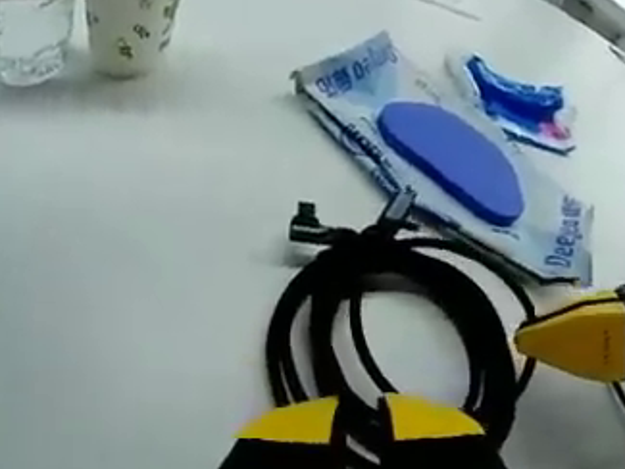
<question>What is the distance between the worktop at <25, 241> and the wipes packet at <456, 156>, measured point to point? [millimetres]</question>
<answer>245 mm</answer>
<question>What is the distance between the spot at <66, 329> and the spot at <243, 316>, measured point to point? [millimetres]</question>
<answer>71 mm</answer>
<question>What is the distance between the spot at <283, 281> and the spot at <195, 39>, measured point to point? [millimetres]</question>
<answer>198 mm</answer>
